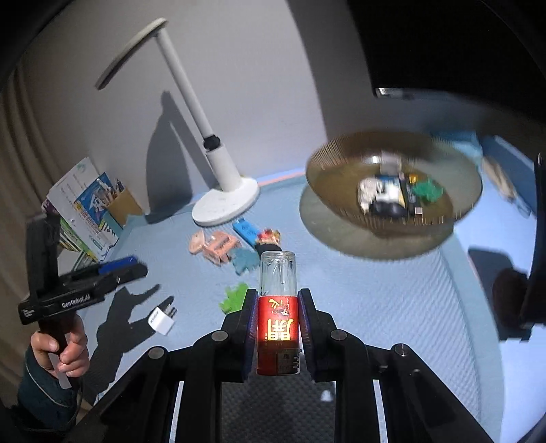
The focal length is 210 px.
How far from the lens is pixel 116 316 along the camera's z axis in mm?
312

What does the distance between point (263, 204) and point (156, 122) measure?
35.2 cm

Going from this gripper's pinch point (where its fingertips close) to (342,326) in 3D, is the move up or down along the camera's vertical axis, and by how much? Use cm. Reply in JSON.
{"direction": "down", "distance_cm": 5.2}

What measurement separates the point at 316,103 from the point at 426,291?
385mm

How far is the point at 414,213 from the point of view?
10.05 inches

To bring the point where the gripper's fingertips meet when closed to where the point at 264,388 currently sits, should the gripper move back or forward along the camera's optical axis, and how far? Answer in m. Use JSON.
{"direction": "forward", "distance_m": 0.047}

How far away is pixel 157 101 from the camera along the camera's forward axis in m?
0.362

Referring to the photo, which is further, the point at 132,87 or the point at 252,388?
the point at 132,87

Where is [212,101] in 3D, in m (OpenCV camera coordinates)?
(-0.133, -0.299, 0.365)

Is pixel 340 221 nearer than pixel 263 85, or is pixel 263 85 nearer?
pixel 340 221

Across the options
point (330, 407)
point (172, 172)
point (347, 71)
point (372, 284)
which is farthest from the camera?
point (172, 172)

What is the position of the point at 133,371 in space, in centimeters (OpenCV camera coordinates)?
(-4.9, 4.5, 5.0)

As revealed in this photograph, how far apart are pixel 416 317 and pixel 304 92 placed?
1.383 feet

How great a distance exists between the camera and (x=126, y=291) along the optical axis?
35.1 cm

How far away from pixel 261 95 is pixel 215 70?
0.115m

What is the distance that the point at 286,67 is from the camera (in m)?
0.306

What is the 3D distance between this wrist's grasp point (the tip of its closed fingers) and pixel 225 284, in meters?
0.177

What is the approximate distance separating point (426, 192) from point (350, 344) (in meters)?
0.308

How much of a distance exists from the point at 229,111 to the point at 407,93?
349mm

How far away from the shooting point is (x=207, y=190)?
54.5 centimetres

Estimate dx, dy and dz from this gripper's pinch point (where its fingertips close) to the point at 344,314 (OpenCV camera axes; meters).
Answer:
(0.074, 0.042, 0.078)

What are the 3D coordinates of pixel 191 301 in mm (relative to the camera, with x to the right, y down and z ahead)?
(-122, 89, 286)

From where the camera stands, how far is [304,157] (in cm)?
44.9

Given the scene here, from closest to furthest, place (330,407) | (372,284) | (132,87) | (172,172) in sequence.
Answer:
(330,407)
(372,284)
(132,87)
(172,172)

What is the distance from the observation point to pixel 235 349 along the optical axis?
0.072 m

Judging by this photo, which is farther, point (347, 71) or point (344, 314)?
point (347, 71)

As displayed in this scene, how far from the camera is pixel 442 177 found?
0.264 metres
